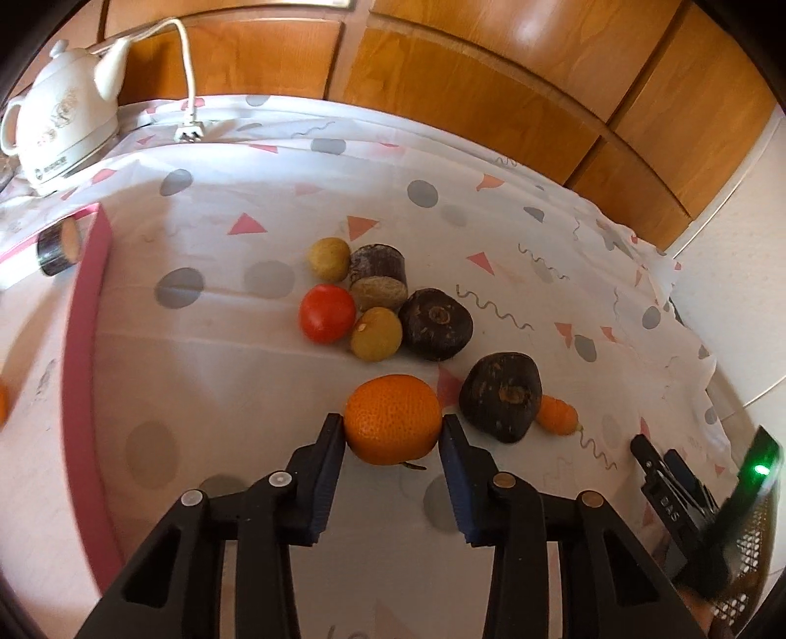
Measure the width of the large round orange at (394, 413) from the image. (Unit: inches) 1.4 in
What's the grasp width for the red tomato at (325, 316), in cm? 2.8 cm
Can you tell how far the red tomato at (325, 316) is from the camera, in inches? 5.6 in
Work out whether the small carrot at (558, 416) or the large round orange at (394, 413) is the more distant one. The small carrot
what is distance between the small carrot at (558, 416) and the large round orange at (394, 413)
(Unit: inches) 4.7 in
